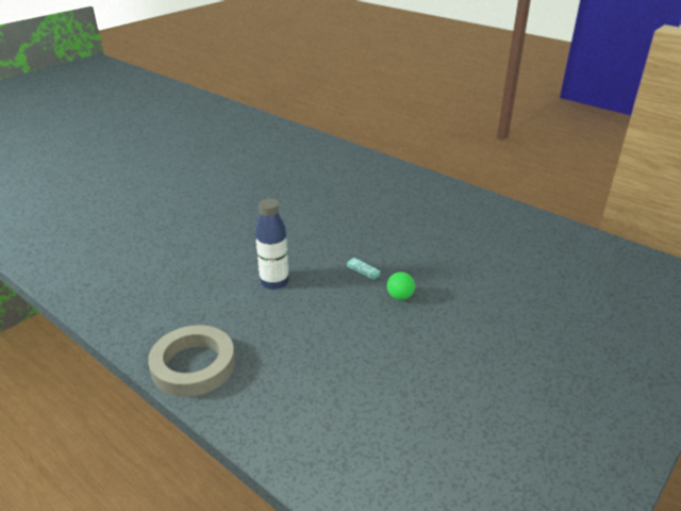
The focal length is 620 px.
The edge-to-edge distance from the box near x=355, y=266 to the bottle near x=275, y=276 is 0.102 meters.
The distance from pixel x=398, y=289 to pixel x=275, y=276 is 0.197 meters.
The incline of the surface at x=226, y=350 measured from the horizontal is 1°.
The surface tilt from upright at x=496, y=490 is 90°.
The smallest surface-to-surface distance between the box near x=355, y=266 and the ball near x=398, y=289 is 0.040 meters.
